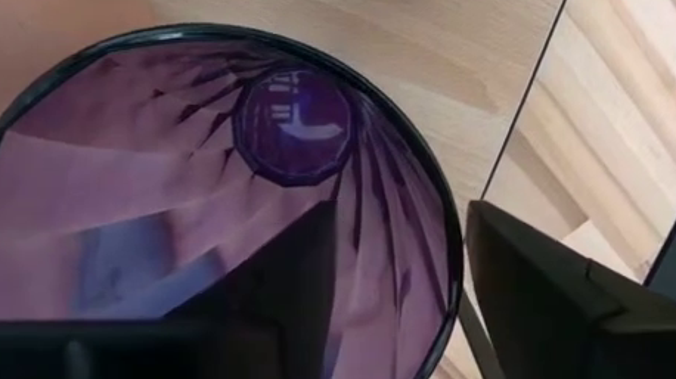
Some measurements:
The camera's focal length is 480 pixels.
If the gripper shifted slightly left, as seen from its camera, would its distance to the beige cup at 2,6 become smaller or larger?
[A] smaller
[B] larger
A
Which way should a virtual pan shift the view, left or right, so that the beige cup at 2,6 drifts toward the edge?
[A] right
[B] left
A
